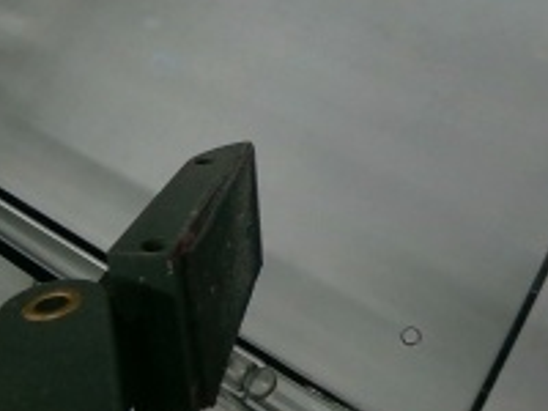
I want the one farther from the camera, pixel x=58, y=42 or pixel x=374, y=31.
Pixel x=58, y=42
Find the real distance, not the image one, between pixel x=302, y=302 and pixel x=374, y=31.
77 millimeters
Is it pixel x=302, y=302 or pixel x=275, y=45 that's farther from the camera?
Pixel x=275, y=45
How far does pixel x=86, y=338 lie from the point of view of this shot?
69 millimeters
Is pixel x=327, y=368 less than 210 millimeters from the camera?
Yes
